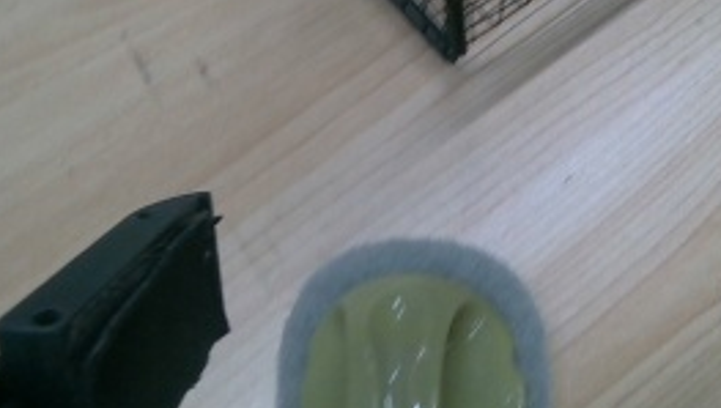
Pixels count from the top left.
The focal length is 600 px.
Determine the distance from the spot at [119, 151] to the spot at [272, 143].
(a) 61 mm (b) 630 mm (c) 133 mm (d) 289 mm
a
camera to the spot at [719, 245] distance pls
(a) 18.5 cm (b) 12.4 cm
a
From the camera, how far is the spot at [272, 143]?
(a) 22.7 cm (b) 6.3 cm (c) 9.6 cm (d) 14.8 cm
a
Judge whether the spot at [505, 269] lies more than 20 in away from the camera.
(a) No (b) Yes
a
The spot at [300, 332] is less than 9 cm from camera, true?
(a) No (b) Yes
a
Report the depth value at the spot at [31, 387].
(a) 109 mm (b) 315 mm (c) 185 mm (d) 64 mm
d
